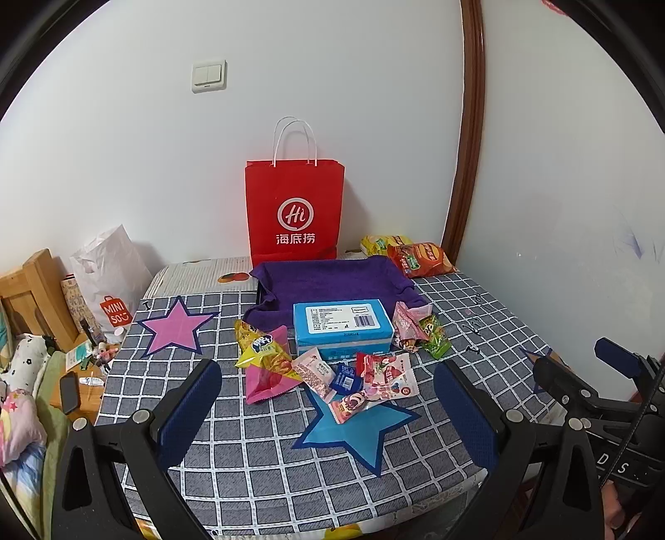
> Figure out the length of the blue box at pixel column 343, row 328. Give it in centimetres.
15.7
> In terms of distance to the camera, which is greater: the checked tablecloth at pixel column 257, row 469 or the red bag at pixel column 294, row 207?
red bag
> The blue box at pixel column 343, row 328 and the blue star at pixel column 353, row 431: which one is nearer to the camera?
blue star
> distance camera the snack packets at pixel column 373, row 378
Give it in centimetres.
34.8
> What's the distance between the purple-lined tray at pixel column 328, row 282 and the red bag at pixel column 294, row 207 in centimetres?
19.6
